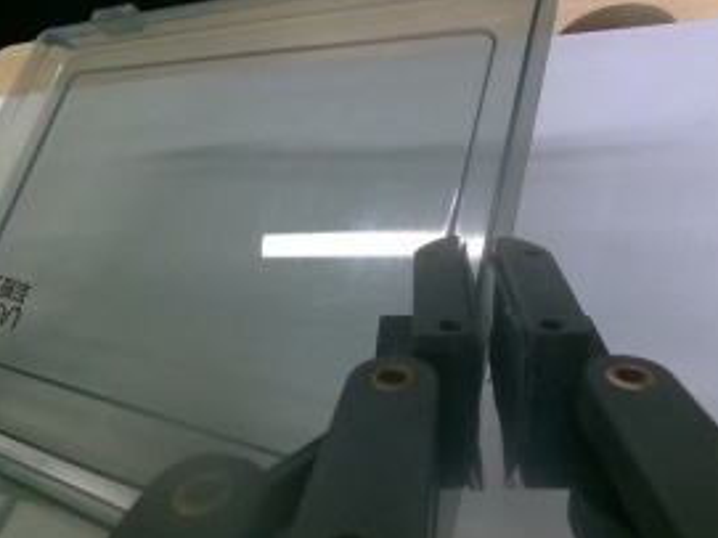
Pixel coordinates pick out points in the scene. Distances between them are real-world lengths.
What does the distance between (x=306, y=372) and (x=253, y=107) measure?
0.090 metres

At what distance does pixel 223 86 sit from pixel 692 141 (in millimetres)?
145

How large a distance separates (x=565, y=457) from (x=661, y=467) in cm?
2.5

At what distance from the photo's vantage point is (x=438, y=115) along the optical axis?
142 mm

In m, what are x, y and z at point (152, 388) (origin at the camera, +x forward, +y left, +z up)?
(0.167, 0.056, -0.033)

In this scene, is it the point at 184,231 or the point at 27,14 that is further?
the point at 27,14

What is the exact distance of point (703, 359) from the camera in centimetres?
12.2

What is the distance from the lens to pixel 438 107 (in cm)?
14.3

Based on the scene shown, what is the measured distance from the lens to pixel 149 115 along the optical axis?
205 millimetres

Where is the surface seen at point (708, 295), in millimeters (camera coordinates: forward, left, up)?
(129, -83, -6)

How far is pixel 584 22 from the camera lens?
0.234 meters

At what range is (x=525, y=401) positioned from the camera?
7.5 centimetres

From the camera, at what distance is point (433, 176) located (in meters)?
0.136

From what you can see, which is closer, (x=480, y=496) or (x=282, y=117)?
(x=480, y=496)

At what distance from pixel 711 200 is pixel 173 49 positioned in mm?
181

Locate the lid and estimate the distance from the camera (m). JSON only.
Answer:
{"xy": [239, 213], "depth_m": 0.172}

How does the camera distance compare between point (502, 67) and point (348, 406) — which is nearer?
point (348, 406)

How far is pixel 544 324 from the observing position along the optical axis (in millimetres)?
75
